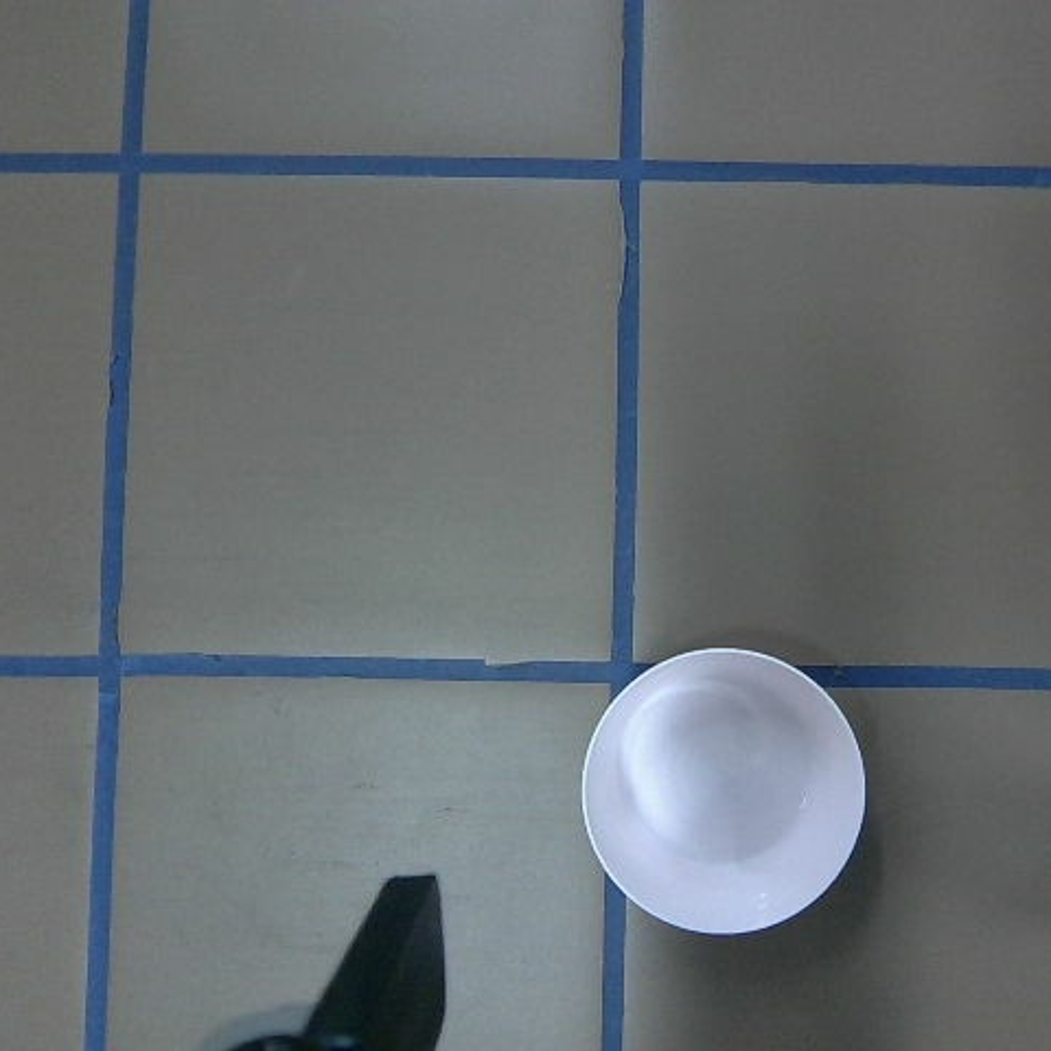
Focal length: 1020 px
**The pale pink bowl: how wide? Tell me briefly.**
12.1 cm, roughly.

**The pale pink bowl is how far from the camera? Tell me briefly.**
Close to 47.1 cm.

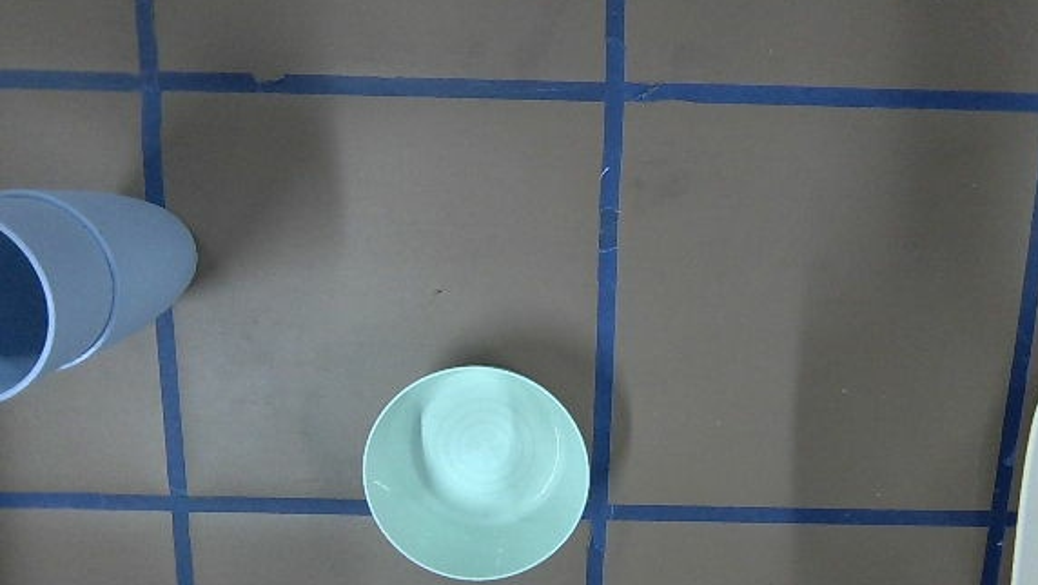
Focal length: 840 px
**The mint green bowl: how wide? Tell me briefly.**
12.0 cm, roughly.

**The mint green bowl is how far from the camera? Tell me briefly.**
Close to 48.5 cm.

